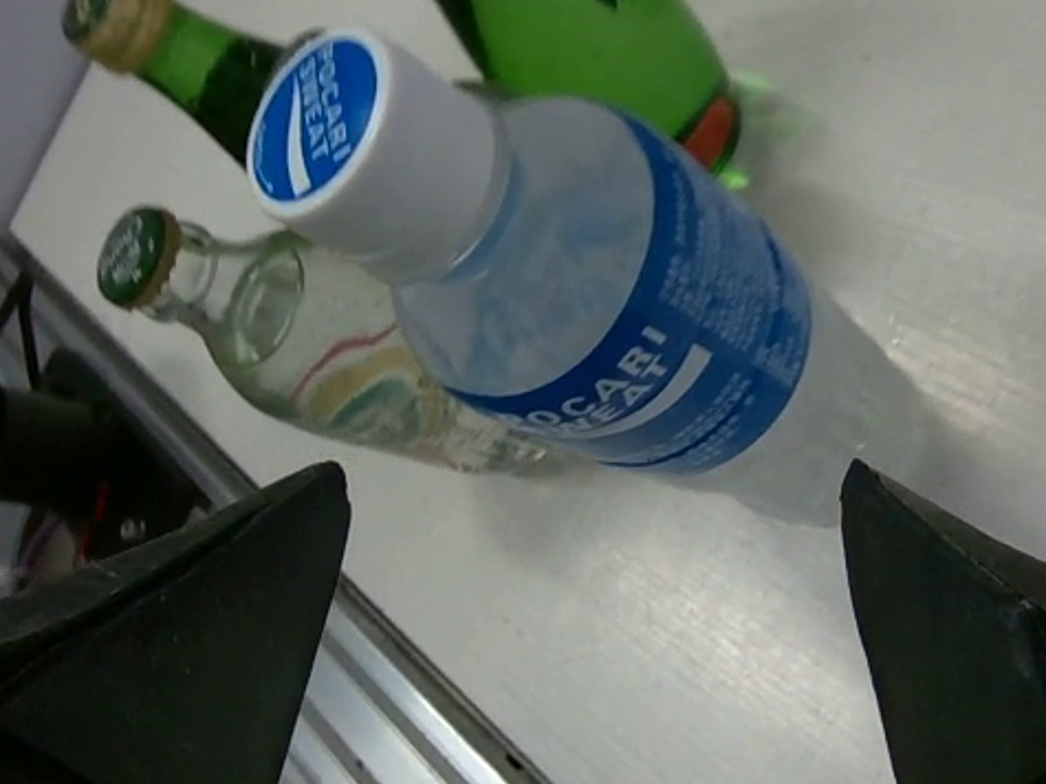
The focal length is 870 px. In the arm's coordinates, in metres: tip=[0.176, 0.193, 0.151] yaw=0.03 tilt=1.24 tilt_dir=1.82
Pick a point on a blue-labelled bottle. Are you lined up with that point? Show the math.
Blue-labelled bottle: at (591, 294)
Spot straight below the gripper: (865, 557)
Offset right in the picture ~ 0.012 m, ignoring height (the point only appears left of the landing spot because of the viewpoint)
Offset up in the picture ~ 0.027 m
Picture right, in the arm's axes = (cos(yaw), sin(yaw)) = (cos(0.03), sin(0.03)) = (1.000, 0.030)
Picture up, in the arm's axes = (-sin(yaw), cos(yaw)) = (-0.030, 1.000)
Move = offset right * picture right + offset up * picture up = 0.012 * (1.000, 0.030) + 0.027 * (-0.030, 1.000) = (0.011, 0.027) m
New position = tip + move = (0.176, 0.193) + (0.011, 0.027) = (0.187, 0.220) m
Length of the move = sqrt(0.011**2 + 0.027**2) = 0.029 m
Lined up (within 0.02 m)? 0.029 >= 0.02, so no
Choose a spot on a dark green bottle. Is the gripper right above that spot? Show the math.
Dark green bottle: at (556, 7)
Spot straight below the gripper: (865, 557)
Offset right in the picture ~ -0.042 m
Offset up in the picture ~ 0.147 m
Picture right, in the arm's axes = (cos(yaw), sin(yaw)) = (cos(0.03), sin(0.03)) = (1.000, 0.030)
Picture up, in the arm's axes = (-sin(yaw), cos(yaw)) = (-0.030, 1.000)
Move = offset right * picture right + offset up * picture up = -0.042 * (1.000, 0.030) + 0.147 * (-0.030, 1.000) = (-0.046, 0.146) m
New position = tip + move = (0.176, 0.193) + (-0.046, 0.146) = (0.130, 0.339) m
Length of the move = sqrt((-0.046)**2 + 0.146**2) = 0.153 m
Lined up (within 0.02 m)? 0.153 >= 0.02, so no
